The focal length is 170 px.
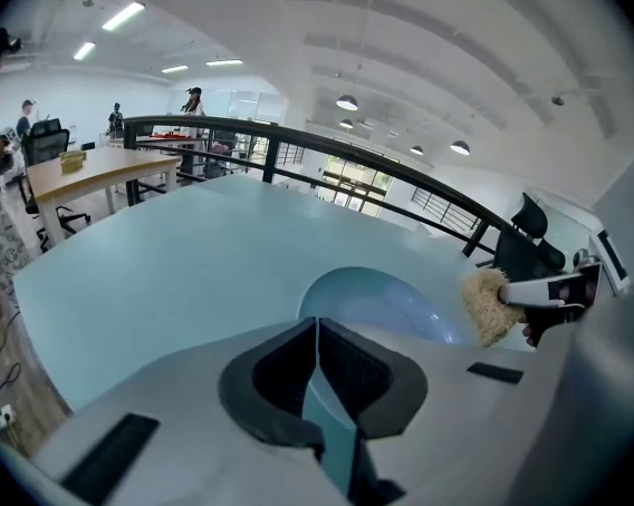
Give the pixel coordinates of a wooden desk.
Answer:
[97,168]

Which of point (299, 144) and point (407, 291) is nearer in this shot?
point (407, 291)

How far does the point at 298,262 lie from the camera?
30.6 cm

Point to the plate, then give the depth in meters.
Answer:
(368, 297), 0.267 meters

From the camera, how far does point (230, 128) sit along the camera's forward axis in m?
0.728

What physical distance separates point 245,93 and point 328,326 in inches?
239.77

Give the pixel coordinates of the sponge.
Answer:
(483, 304)

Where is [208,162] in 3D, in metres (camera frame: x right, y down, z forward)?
(-1.647, -1.333, 2.008)

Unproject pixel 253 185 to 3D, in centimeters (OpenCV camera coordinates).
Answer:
(-25.3, -26.6, 60.5)

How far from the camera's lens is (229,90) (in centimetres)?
318.2

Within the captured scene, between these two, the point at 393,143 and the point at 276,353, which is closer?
the point at 276,353

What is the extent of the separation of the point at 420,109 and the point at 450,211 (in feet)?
10.492

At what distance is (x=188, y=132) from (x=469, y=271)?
10.328 feet

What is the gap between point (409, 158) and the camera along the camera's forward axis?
5.416 m

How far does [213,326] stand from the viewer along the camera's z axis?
166 millimetres

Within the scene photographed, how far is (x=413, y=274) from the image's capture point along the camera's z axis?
1.255 feet

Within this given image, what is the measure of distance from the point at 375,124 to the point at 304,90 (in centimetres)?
270.4

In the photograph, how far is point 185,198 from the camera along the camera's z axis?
0.365 meters

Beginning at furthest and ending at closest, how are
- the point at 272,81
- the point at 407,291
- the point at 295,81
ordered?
the point at 295,81 > the point at 272,81 > the point at 407,291

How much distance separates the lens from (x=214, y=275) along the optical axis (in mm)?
221
